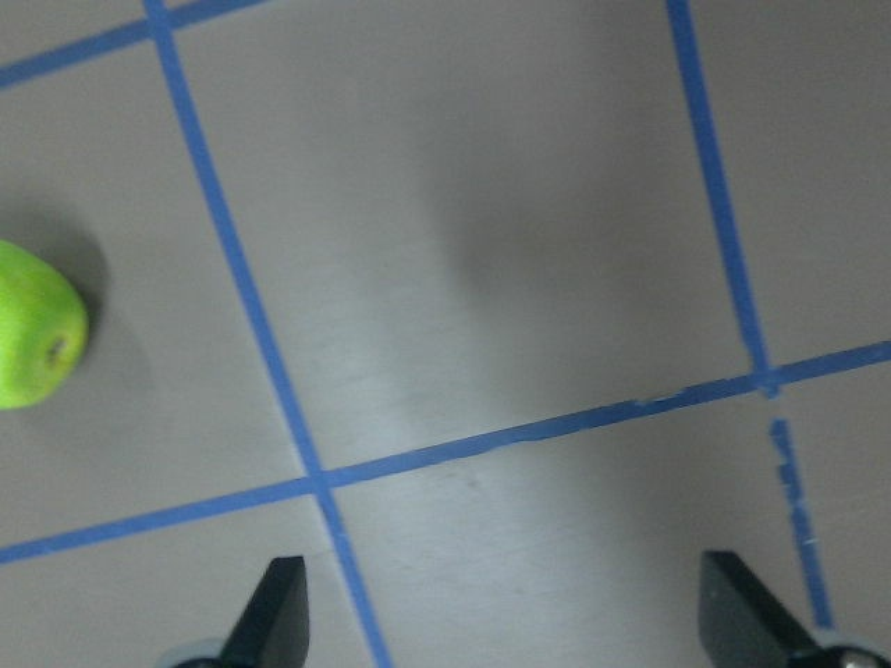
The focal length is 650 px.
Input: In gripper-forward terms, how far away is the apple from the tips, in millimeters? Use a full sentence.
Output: The approach depth from the fingertips to the apple is about 145 mm.
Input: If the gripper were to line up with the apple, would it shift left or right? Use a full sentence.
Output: From the hand's current position, the apple is to the left.
